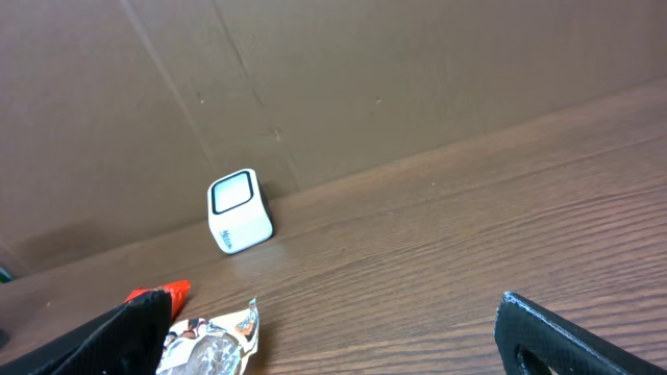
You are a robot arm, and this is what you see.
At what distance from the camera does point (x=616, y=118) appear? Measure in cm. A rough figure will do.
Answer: roughly 47 centimetres
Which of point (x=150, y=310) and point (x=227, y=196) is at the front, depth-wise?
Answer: point (x=150, y=310)
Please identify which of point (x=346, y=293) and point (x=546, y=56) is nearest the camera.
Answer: point (x=346, y=293)
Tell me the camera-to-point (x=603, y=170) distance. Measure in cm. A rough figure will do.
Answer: roughly 39 centimetres
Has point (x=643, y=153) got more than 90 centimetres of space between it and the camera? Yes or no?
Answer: no
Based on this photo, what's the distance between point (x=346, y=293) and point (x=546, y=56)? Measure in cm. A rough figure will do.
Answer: roughly 48 centimetres
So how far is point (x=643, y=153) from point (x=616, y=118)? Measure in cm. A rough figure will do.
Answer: roughly 11 centimetres
